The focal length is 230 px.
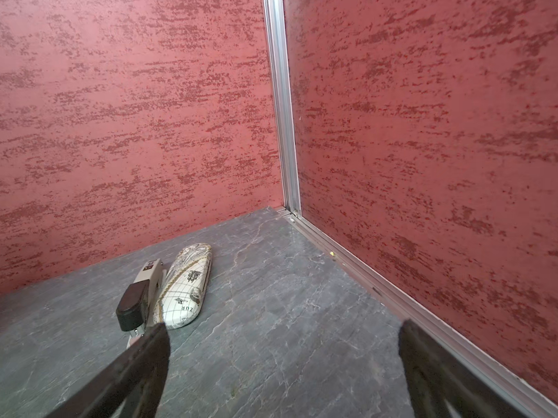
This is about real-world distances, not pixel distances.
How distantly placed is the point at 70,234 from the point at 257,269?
0.38 metres

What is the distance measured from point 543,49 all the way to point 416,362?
0.820ft

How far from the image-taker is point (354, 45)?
0.34 metres

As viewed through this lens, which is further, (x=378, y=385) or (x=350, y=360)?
(x=350, y=360)

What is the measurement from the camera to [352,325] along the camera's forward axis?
11.32 inches

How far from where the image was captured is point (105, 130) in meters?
0.43

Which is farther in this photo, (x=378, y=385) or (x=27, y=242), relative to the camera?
(x=27, y=242)

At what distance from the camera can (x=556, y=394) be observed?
0.23 metres

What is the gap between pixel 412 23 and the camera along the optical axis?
0.26m

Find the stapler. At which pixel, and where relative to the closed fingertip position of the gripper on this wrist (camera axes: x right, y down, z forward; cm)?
[144, 297], offset (-16.9, 5.5, 20.0)

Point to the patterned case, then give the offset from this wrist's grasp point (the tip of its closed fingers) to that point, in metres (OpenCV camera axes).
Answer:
(187, 285), offset (-0.129, 0.050, 0.233)

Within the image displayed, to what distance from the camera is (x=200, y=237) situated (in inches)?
20.26

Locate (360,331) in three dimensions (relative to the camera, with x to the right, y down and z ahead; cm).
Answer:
(9.6, 13.5, 27.9)

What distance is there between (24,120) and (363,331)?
59.0 centimetres

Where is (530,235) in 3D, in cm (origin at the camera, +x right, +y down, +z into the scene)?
(23.6, 2.3, 21.9)

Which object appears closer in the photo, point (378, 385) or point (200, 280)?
point (378, 385)

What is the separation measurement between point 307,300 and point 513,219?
0.24 meters

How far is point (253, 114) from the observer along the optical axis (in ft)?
1.79

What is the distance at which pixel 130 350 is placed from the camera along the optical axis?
0.250ft
